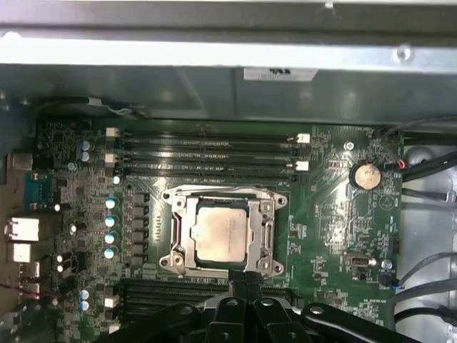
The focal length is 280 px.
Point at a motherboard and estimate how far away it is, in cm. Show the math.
Position in the image: (168, 204)
Edge pixels: (62, 230), (397, 230)
Size in the image = 397 - 62 = 335 px
Physical size ≈ 28.1 cm
Distance from the camera = focal length × physical size / size in the image = 280 × 28.1 / 335 = 23.5 cm
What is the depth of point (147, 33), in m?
0.08
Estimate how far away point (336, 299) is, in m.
0.23
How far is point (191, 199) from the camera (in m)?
0.23
